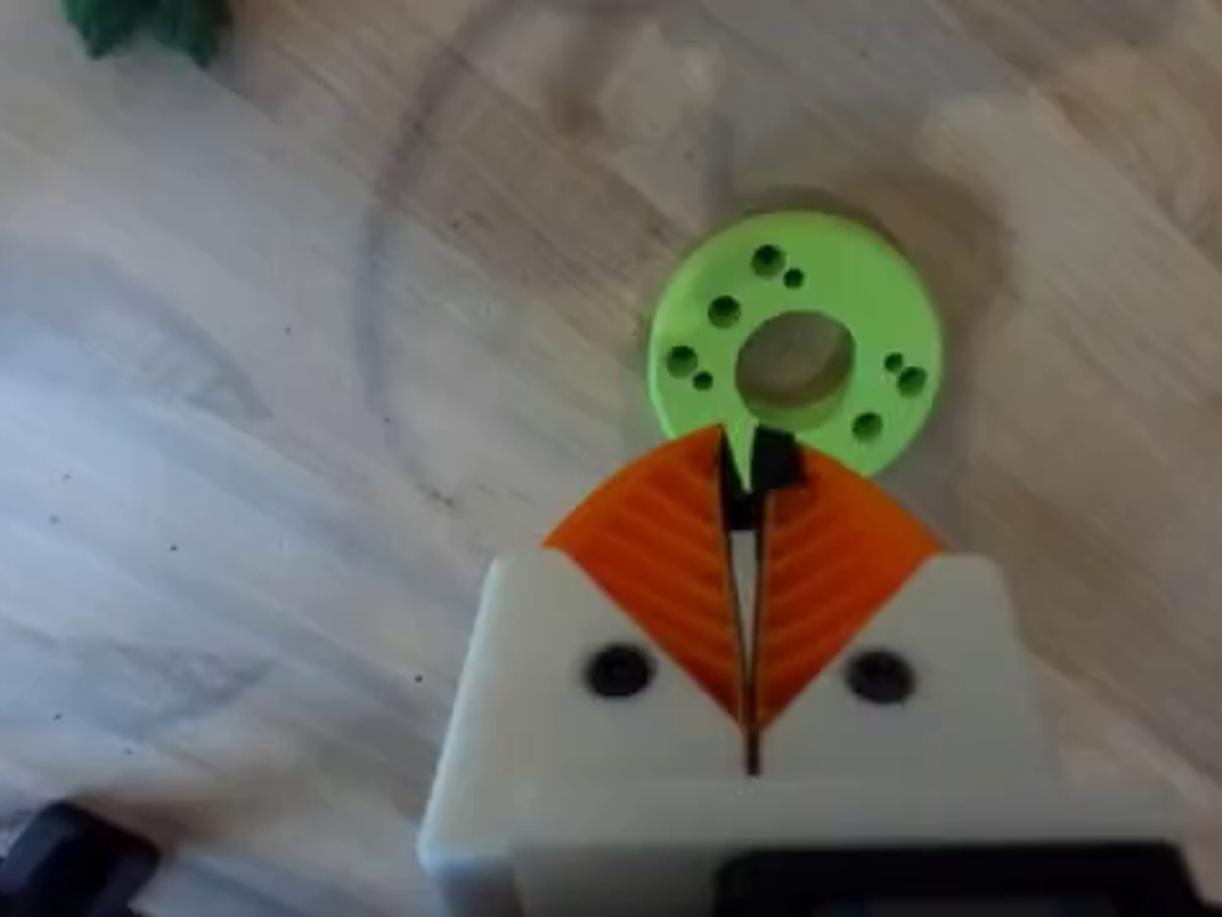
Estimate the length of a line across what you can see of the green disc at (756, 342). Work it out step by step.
Actual size: about 8.6 cm
Opposite edges: (650, 342), (940, 342)
Size in pixels = 940 - 650 = 290 px
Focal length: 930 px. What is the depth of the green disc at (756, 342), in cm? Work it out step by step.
Distance = focal length * actual size / size in pixels = 930 * 8.6 / 290 = 27.6 cm
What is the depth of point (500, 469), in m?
0.31
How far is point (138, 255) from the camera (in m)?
0.27
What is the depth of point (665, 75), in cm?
26.4
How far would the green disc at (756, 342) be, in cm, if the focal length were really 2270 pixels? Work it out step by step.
Distance = focal length * actual size / size in pixels = 2270 * 8.6 / 290 = 67.3 cm
